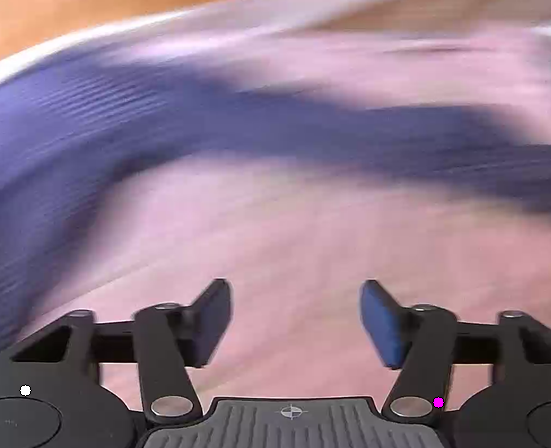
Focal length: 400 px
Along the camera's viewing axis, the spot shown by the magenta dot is 6.0 cm out.
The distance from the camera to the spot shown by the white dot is 5.9 cm.
